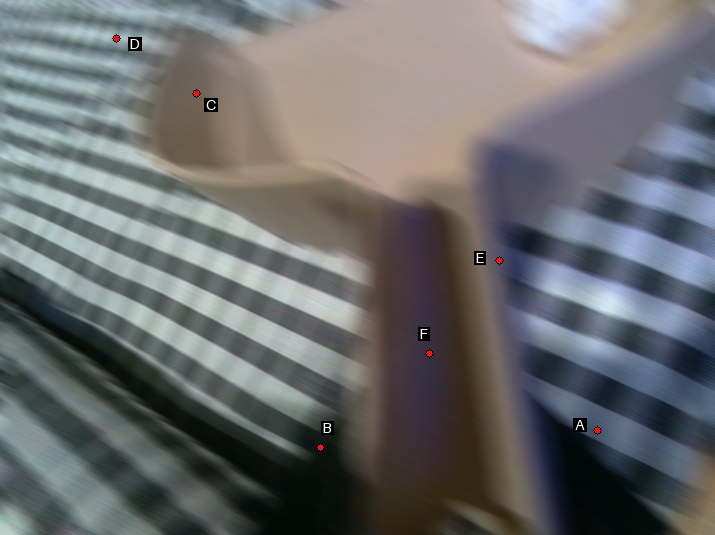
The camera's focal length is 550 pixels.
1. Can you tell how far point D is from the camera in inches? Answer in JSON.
{"estimate_in": 15.1}
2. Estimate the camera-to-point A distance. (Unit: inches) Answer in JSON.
{"estimate_in": 6.5}
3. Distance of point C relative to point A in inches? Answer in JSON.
{"estimate_in": 7.8}
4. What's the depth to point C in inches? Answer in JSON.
{"estimate_in": 9.0}
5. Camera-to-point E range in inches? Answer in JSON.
{"estimate_in": 3.6}
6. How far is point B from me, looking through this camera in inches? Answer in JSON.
{"estimate_in": 3.1}
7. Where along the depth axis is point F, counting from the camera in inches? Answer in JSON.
{"estimate_in": 4.0}
